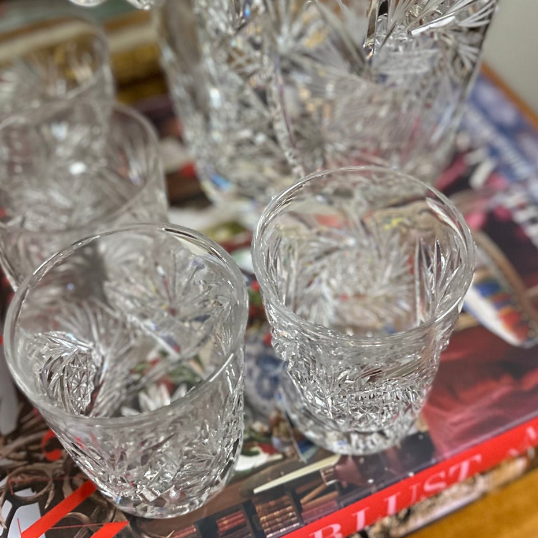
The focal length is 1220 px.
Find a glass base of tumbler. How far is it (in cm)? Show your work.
Pixel: (336, 434)
Endpoints: (283, 408), (399, 443)
Size in pixels = sqrt((399 - 283)**2 + (443 - 408)**2) = 121 px
Actual size ~ 5.2 cm
Depth = focal length * actual size / size in pixels = 1220 * 5.2 / 121 = 52.4 cm
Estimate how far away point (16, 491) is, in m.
0.503
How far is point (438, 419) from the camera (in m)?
0.531
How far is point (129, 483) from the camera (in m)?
0.482
